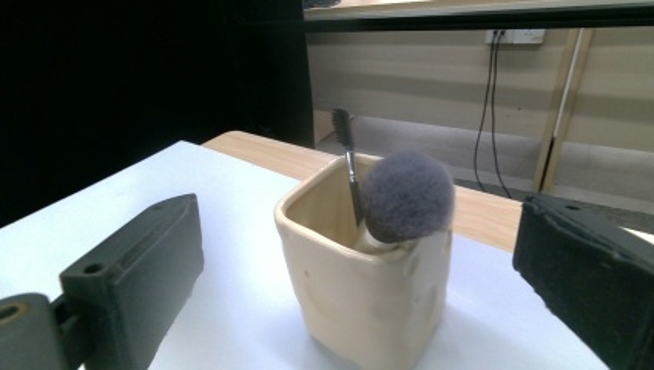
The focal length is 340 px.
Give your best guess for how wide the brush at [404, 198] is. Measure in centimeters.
About 3.1 centimeters across.
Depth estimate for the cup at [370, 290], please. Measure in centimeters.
15.3 centimeters from the camera.
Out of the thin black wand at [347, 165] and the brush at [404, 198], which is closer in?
The brush, I think.
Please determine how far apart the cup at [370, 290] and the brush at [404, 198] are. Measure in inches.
My estimate is 2.3 inches.
